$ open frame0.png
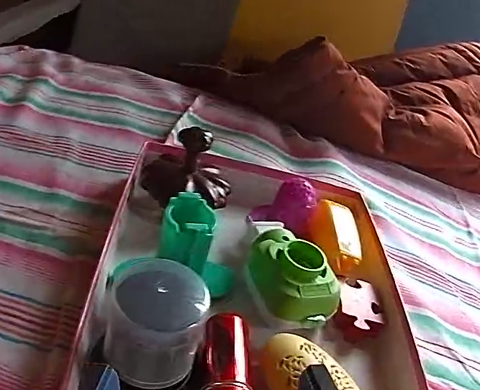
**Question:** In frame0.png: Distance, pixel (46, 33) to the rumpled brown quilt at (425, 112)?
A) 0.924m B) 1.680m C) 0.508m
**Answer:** A

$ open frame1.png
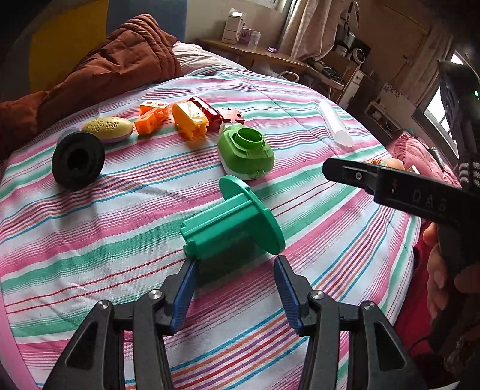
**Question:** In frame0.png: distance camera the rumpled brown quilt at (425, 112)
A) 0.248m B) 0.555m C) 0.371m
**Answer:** B

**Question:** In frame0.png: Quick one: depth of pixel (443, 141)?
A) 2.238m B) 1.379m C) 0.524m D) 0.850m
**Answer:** C

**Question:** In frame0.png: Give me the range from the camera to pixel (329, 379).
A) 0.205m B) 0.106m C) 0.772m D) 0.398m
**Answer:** B

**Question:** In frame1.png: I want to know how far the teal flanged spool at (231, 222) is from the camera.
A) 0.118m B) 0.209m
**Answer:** A

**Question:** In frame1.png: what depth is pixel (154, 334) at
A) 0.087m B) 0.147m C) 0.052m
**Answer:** C

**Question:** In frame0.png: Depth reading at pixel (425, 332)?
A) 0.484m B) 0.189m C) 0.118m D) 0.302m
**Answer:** D

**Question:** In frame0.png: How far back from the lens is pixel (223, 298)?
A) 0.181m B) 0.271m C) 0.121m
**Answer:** B

